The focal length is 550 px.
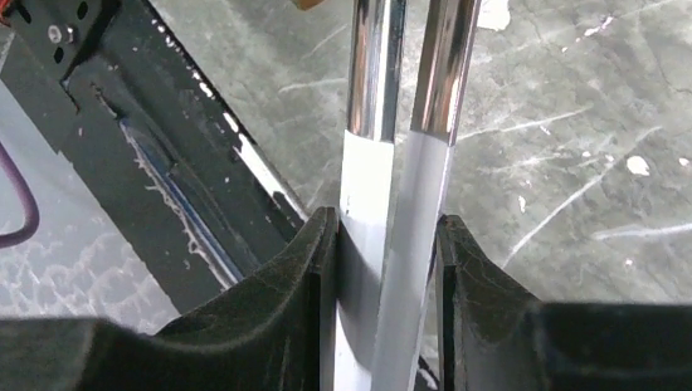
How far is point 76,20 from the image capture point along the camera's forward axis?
1.010 ft

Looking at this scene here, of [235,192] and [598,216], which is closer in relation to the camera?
[598,216]

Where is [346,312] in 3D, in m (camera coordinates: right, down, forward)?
(0.001, 0.028, 0.136)

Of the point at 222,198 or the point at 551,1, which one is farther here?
the point at 222,198

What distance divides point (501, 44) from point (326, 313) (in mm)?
139

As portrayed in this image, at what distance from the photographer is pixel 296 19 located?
0.25 metres

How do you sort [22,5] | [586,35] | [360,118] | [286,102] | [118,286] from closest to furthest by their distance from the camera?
[360,118], [586,35], [286,102], [22,5], [118,286]

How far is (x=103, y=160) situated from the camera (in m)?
0.34

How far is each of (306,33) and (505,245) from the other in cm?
12.8

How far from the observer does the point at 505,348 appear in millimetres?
42

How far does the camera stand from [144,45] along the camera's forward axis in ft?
0.98

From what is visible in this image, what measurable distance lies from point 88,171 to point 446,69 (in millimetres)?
277

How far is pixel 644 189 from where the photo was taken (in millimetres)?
188

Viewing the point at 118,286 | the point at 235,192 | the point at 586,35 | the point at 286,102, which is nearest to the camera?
the point at 586,35

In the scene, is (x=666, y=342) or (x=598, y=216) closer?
(x=666, y=342)

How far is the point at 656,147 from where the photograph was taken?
18.2 centimetres

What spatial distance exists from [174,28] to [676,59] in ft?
0.77

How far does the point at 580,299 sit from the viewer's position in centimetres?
21.3

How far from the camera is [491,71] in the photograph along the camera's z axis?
20.6cm

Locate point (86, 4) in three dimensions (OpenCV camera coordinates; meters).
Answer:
(-0.138, -0.103, 0.305)

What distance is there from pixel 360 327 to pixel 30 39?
0.30 m

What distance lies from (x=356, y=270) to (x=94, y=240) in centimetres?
28.2

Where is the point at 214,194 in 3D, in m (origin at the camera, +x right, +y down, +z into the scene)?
(-0.068, -0.001, 0.301)
